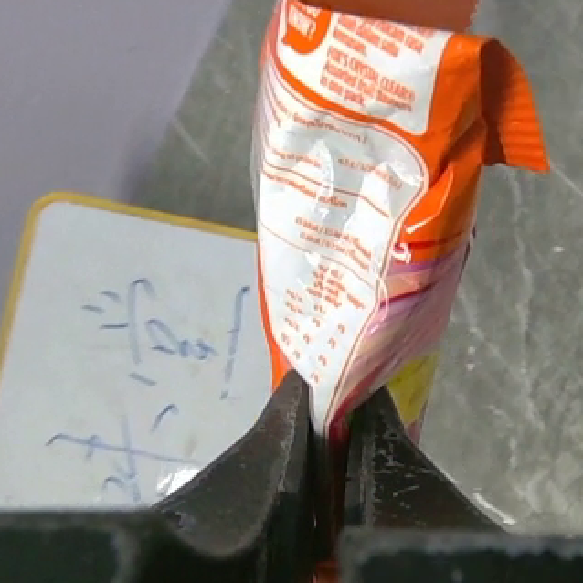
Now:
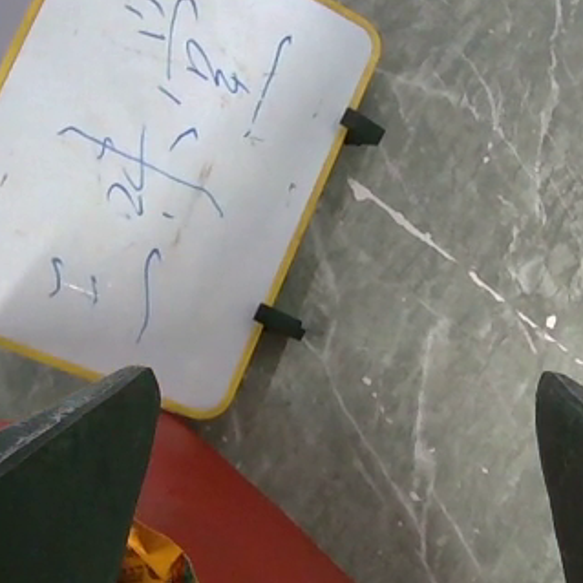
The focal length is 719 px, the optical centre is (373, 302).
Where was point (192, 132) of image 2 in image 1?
[171, 408]
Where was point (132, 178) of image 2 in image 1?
[123, 468]
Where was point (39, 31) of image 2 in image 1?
[12, 355]
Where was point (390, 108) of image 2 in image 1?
hidden
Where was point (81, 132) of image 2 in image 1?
[68, 437]
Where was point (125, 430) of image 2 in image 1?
on the gripper
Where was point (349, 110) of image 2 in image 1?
hidden
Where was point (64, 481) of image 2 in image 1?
on the gripper
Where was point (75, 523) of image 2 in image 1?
on the gripper
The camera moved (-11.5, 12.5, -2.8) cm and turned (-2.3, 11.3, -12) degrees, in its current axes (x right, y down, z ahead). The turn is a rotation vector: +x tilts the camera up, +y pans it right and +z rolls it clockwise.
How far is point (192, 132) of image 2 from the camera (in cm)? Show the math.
Match in image 1: (171, 408)
Lens distortion: small
Without the rotation = (171, 408) rotated by (2.3, -11.3, 12) degrees = (-8, 323)
Disparity in x = -8 - 192 = -200 px
Pixels from centre = -8 - 373 = -381 px
Depth = (focal length · move right - pixels from centre · move ahead) / disparity = (719 · (-11.5) - (-381) · (-2.8)) / (-200) = (-8268.5 - 1066.8) / (-200) = -9335.3 / (-200) = 46.7 cm
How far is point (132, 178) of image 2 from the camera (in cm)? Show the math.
Match in image 1: (123, 468)
Lens distortion: small
Without the rotation = (123, 468) rotated by (2.3, -11.3, 12) degrees = (-77, 377)
Disparity in x = -77 - 132 = -209 px
Pixels from centre = -77 - 373 = -450 px
Depth = (focal length · move right - pixels from centre · move ahead) / disparity = (719 · (-11.5) - (-450) · (-2.8)) / (-209) = (-8268.5 - 1260) / (-209) = -9528.5 / (-209) = 45.6 cm
